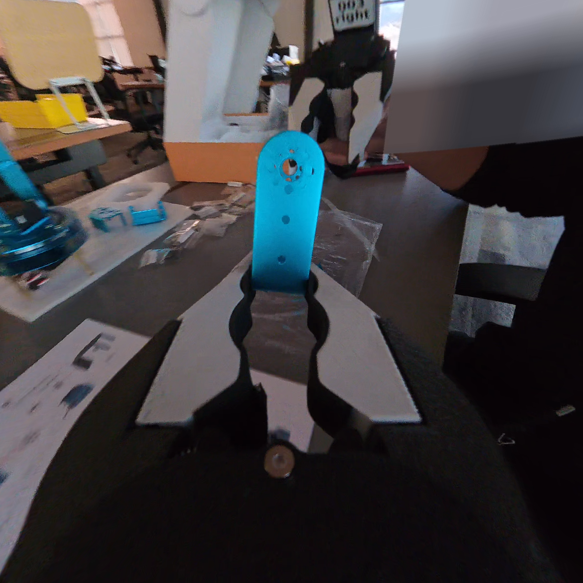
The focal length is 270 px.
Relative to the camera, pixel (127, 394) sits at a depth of 0.07 meters.
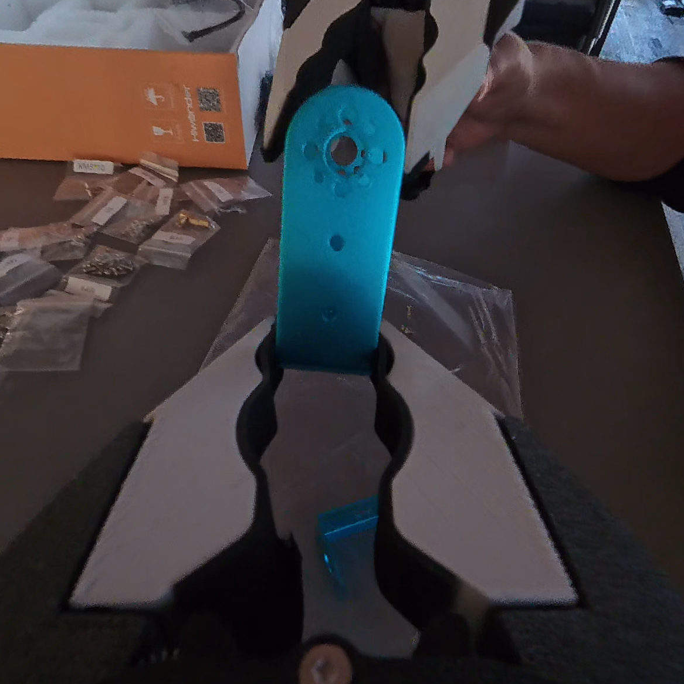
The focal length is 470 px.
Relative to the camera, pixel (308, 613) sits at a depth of 0.18 meters.
